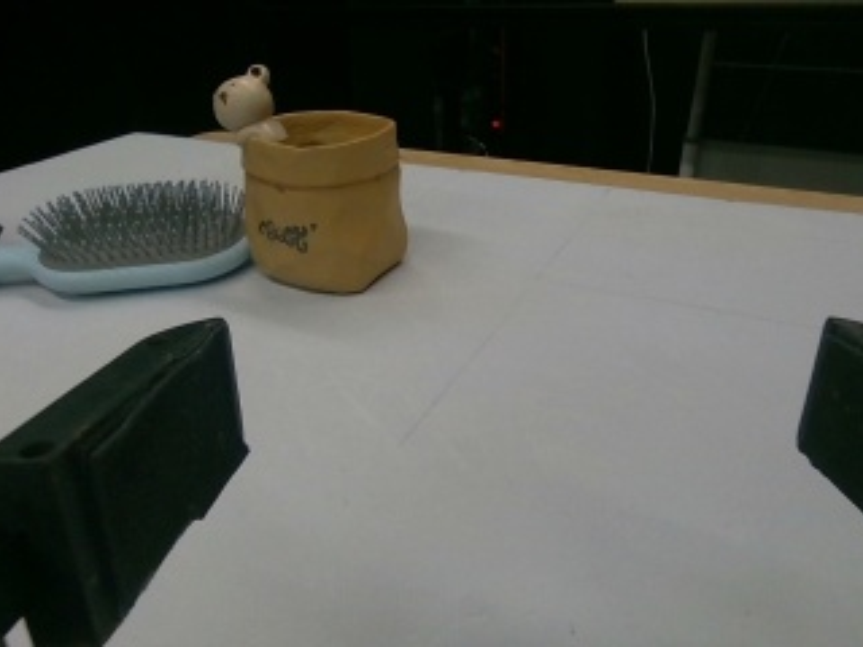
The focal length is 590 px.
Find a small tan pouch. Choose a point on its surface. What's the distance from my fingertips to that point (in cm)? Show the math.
Where the fingertips would meet: pixel (517, 357), depth ≈ 11.2 cm
Small tan pouch: pixel (327, 233), depth ≈ 28.1 cm
Forward = object depth - fingertip depth = 28.1 - 11.2 = 16.9 cm
Right of the fingertips ≈ -7.7 cm
Down from the fingertips ≈ -5.0 cm
Distance = √(forward² + right² + down²) = √(16.9² + (-7.7)² + (-5.0)²) = 19.2 cm
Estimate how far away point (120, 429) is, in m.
0.06
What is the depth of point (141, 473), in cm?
6.6
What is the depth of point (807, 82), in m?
1.48
